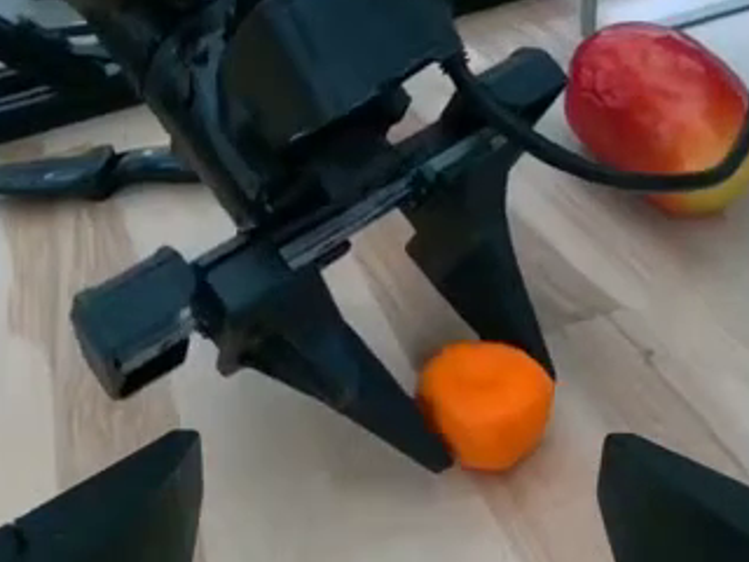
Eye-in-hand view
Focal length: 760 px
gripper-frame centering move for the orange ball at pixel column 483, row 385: right by 1.3 in and down by 1.5 in
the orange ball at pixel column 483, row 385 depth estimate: 9.0 in
